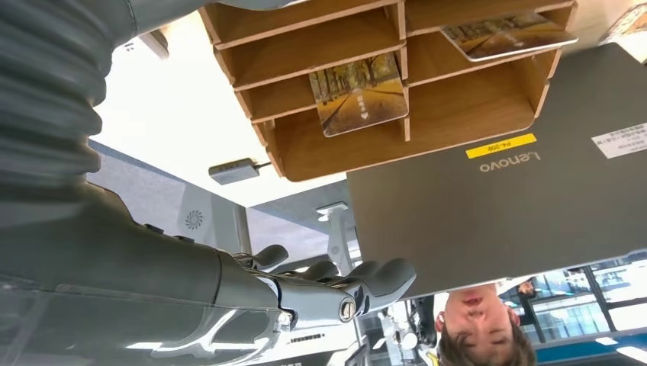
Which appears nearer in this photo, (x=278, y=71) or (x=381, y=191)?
(x=278, y=71)

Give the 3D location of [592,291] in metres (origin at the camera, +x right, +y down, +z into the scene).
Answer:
(3.807, 1.478, 4.594)

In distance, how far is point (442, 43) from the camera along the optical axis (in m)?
0.221

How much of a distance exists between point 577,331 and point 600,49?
566.1 cm

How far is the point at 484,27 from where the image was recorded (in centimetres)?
18.6

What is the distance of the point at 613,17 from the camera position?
36.3 cm

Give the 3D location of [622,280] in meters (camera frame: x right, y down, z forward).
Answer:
(4.153, 1.293, 4.519)

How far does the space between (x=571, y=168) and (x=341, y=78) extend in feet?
0.895

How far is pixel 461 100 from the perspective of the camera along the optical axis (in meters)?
0.260

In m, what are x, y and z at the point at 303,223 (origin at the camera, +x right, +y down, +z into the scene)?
(-0.232, 0.423, 3.888)

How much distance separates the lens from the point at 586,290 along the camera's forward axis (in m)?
4.610

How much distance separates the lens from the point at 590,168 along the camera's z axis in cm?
32.8

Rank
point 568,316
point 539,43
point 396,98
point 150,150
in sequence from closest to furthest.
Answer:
point 539,43, point 396,98, point 150,150, point 568,316

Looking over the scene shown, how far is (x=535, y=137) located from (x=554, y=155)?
0.029 m

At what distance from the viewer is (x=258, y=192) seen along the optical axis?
658 mm

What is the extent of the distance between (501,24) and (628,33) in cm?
34.9

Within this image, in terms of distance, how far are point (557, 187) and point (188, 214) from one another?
1563 mm

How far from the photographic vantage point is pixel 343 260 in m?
3.595

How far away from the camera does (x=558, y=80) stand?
1.293 ft

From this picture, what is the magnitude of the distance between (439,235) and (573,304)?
5724 millimetres

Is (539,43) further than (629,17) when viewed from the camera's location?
No

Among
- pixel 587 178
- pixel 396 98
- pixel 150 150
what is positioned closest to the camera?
pixel 396 98

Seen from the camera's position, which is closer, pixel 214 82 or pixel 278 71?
pixel 278 71
